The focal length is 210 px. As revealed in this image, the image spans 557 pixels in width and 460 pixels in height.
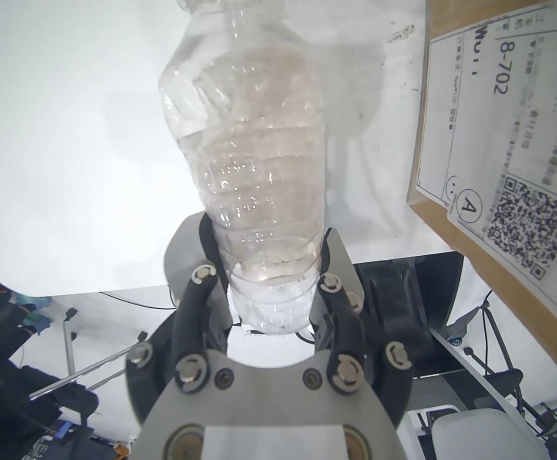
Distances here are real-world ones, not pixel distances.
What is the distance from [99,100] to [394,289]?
0.776 metres

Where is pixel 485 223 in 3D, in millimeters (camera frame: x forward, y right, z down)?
(78, 86, -3)

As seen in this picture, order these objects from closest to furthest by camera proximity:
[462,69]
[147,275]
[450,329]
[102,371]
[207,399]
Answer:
[207,399] → [462,69] → [147,275] → [450,329] → [102,371]

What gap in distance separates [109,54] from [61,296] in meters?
1.726

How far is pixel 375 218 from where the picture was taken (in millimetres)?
152

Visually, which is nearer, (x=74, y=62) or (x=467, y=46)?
(x=467, y=46)

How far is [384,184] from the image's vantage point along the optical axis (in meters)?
0.138

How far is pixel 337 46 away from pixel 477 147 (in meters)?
0.080

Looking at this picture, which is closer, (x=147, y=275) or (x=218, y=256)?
(x=218, y=256)

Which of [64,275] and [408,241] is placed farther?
[64,275]

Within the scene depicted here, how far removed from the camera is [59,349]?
1.532m

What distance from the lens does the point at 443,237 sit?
4.16 inches

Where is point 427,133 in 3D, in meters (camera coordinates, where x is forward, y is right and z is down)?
(0.108, 0.084, -0.053)

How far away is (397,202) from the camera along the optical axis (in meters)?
0.145

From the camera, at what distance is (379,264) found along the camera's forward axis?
0.641 m

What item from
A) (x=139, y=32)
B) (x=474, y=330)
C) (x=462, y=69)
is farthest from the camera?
(x=474, y=330)

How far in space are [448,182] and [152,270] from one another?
228 millimetres

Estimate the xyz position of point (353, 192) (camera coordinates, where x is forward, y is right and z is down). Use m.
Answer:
(0.142, 0.056, -0.027)

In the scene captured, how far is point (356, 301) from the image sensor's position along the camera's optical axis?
8.7 cm

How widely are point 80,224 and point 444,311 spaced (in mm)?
876

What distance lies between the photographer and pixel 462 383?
47.9 cm

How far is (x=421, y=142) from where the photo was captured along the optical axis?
0.116m

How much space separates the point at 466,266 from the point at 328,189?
0.621 metres
